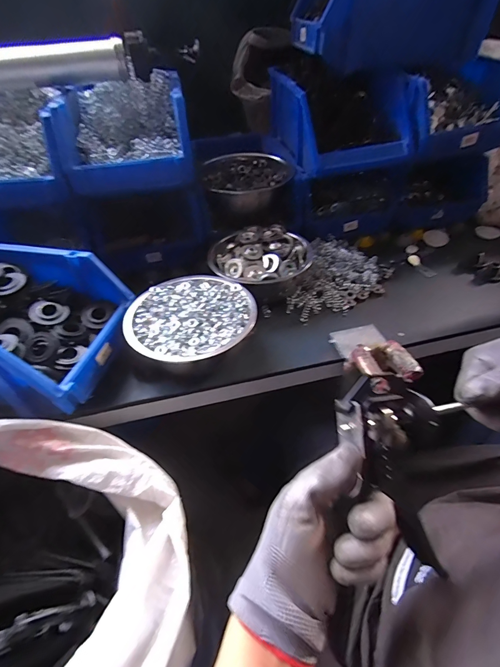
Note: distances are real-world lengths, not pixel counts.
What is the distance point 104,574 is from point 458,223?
0.891 meters

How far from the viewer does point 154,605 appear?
31.1cm

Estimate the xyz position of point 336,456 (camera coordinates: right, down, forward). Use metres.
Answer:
(0.059, 0.084, 0.228)

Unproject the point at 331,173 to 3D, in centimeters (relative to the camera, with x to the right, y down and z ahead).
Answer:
(15.4, -30.4, 63.5)

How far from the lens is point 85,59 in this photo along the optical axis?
0.532m

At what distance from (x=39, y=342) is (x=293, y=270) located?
15.82 inches

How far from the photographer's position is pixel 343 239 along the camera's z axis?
0.723 m

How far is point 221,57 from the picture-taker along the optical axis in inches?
33.96

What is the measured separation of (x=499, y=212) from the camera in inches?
31.25

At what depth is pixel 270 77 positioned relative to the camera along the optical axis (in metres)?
0.725

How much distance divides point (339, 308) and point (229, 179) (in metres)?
0.340

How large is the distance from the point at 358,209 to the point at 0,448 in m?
0.712

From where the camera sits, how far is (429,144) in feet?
2.073

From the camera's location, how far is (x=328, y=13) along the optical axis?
1.823ft

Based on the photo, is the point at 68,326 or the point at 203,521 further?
the point at 203,521

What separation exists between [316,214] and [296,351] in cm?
31.5

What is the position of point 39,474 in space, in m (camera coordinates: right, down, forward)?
(-0.245, 0.164, 0.389)

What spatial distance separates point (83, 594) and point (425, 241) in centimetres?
83.5

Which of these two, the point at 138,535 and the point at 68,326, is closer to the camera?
the point at 138,535

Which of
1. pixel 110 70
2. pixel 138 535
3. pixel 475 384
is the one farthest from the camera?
pixel 110 70

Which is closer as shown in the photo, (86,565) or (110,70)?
(86,565)

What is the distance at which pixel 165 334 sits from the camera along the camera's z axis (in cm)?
46.5

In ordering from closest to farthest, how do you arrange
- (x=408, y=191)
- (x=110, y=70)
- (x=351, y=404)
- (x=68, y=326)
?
(x=351, y=404)
(x=68, y=326)
(x=110, y=70)
(x=408, y=191)
